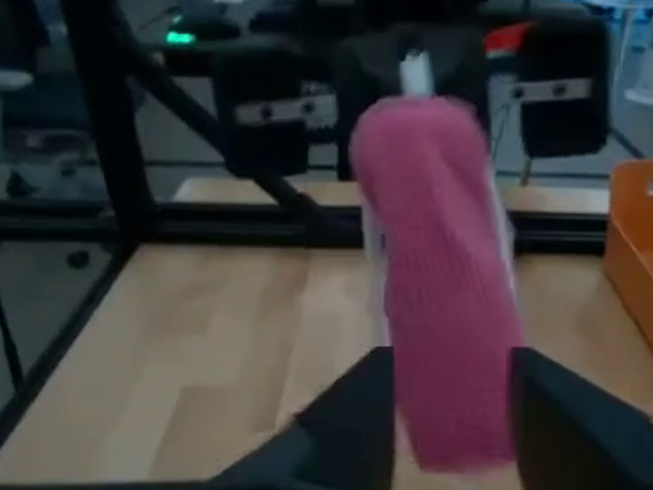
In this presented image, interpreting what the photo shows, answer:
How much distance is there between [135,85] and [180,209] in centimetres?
16.6

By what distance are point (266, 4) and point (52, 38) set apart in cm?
147.9

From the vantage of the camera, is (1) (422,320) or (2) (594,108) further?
(2) (594,108)

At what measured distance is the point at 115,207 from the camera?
0.696 m

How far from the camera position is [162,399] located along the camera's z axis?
0.498 metres

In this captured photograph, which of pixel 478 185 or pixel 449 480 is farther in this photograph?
pixel 449 480

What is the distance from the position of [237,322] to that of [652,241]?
1.568 feet

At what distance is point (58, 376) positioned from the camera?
1.733 ft

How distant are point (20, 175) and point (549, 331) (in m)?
2.345

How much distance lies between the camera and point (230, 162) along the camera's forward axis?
29.2 centimetres

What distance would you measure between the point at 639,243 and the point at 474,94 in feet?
1.629

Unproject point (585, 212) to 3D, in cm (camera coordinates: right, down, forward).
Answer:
(33.4, -4.2, 72.0)

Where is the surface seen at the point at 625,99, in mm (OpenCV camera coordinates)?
(1981, -968, 3690)

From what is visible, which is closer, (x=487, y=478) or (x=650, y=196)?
(x=487, y=478)

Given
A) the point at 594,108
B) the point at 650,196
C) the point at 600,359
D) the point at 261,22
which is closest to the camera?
the point at 594,108

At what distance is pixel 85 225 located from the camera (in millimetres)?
723

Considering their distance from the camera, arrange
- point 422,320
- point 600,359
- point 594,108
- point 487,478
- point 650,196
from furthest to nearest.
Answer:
point 650,196 → point 600,359 → point 487,478 → point 594,108 → point 422,320

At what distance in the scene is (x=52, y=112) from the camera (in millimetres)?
1966

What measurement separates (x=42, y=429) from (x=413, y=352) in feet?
1.439

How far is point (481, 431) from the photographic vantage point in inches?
4.62

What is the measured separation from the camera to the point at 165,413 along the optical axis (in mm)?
483

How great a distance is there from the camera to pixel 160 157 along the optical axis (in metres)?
2.980

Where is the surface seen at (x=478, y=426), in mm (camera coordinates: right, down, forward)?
(32, 38, 118)
